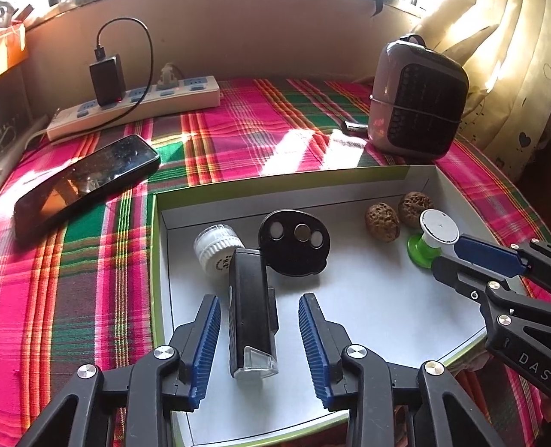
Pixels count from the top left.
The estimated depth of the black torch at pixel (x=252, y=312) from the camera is 11.9cm.
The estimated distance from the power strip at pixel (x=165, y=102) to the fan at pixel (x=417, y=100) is 29.8cm.
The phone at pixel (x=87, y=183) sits 19.2cm from the camera.
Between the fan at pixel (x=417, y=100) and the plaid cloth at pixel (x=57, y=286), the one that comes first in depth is the plaid cloth.
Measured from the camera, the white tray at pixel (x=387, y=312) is 15.1cm away.
